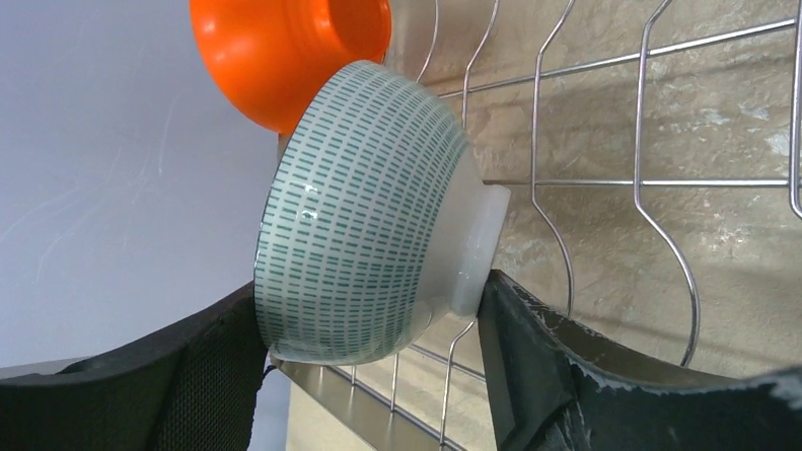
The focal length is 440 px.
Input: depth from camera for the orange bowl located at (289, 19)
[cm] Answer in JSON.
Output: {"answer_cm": 19.6}
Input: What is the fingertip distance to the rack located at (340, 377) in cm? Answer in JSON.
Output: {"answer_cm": 24.6}
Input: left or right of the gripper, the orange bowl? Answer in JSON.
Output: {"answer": "left"}
